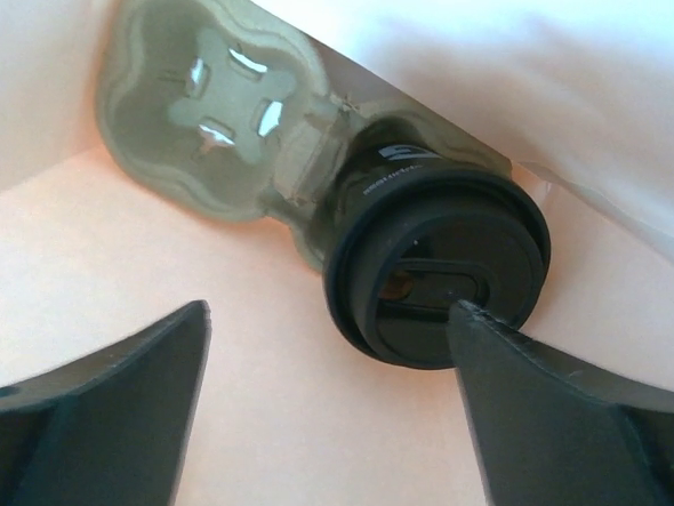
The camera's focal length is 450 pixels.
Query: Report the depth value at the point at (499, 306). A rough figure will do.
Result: It's roughly 16 cm from the lens.
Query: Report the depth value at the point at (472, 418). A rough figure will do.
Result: It's roughly 13 cm from the lens.
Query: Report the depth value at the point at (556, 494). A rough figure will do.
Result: It's roughly 8 cm from the lens.
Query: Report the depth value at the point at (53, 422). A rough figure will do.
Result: It's roughly 7 cm from the lens.
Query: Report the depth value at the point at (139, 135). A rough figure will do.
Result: It's roughly 20 cm from the lens.
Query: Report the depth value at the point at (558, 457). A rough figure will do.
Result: It's roughly 8 cm from the lens.
